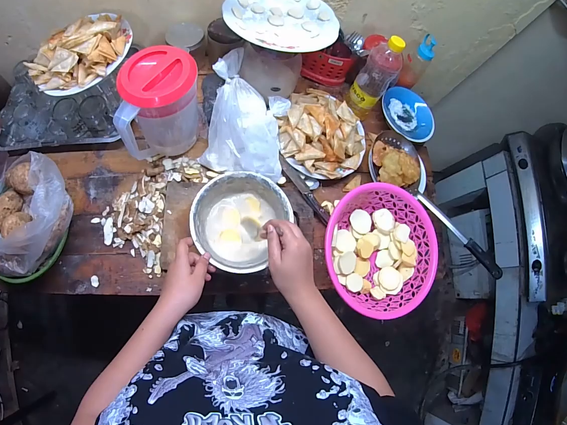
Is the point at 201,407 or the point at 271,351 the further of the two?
the point at 271,351

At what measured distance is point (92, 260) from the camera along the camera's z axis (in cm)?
54.5

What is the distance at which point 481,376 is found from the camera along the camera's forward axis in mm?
1347

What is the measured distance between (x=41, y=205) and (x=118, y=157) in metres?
0.239

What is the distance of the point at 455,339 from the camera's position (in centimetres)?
158.3

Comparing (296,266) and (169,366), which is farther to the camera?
(296,266)

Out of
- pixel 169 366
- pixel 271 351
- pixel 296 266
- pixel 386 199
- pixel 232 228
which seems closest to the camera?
pixel 169 366

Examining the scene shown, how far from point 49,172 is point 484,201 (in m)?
1.686

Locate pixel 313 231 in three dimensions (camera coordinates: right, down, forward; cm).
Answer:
(6.2, 3.9, 64.1)

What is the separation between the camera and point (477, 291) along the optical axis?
146.5cm

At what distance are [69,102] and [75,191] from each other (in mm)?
206

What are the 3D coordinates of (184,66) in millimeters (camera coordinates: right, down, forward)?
(-145, -233, 432)

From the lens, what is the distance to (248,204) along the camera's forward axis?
0.604m

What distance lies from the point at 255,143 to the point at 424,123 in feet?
1.501

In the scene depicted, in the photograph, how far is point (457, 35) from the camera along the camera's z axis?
2.050 feet

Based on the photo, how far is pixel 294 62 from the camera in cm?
59.6

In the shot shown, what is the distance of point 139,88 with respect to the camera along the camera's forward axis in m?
0.410

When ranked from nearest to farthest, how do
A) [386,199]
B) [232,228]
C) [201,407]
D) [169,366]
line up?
[201,407] → [169,366] → [232,228] → [386,199]

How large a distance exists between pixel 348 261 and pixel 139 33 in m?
0.723

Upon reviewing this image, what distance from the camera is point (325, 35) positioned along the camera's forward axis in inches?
19.77

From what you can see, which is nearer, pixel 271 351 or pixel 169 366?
pixel 169 366

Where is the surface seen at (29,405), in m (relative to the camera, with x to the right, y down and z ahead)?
(-1.173, 0.921, 0.872)

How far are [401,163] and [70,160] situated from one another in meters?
0.751
